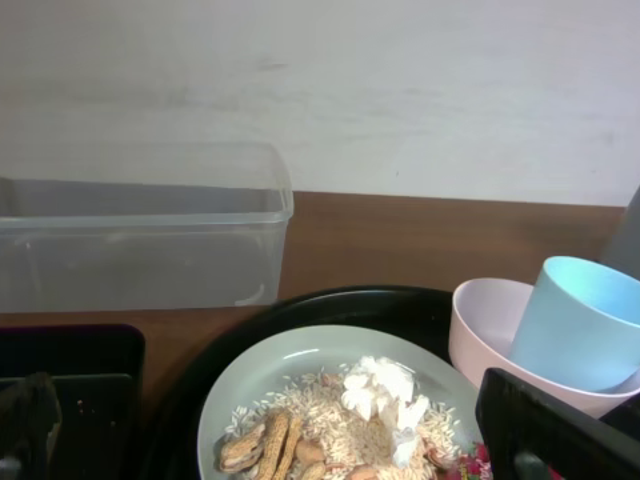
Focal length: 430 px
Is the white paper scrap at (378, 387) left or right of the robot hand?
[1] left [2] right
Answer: 2
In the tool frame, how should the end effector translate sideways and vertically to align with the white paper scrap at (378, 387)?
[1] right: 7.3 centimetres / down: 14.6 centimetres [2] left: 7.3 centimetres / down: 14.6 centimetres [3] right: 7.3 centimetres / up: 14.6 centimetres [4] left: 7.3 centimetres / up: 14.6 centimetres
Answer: 1
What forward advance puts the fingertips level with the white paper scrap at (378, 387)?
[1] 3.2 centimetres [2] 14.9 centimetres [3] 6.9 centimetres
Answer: 2
